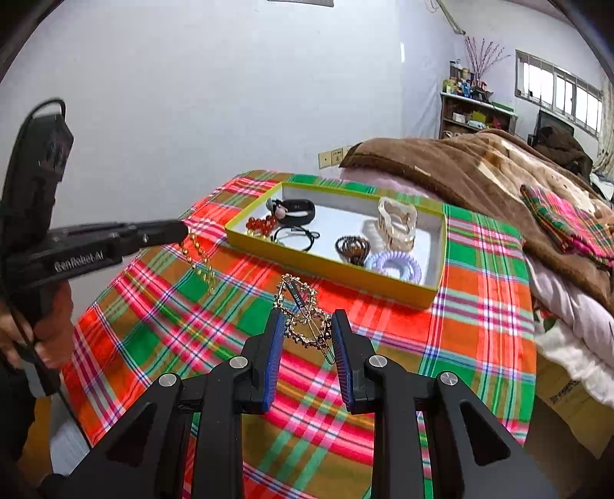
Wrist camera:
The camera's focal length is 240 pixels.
- Roughly how far is the brown blanket @ <480, 173> from the surface at <471, 396> in the actual scene?
[1] 463 mm [2] 651 mm
- [2]
- what depth is the yellow-green tray @ <326, 265> at
[1] 252 mm [2] 465 mm
- [1]
- how far away is the surface at <237, 73> from the camera in this shot
[1] 471 mm [2] 207 mm [3] 711 mm [4] 313 mm
- [3]
- Distance of the brown blanket @ <480, 173> from camera < 200 mm?
[1] Yes [2] No
- [2]
- I'd like the distance from the camera to the surface at <163, 388>.
[1] 59 mm [2] 89 mm
- [1]
- Range to the gold ornate hair clip @ <303, 319>?
[1] 394 mm [2] 124 mm [3] 221 mm [4] 702 mm
- [2]
- how far away is the plaid cloth @ <480, 315> from the camera in this shot
[1] 200 mm [2] 296 mm
- [1]
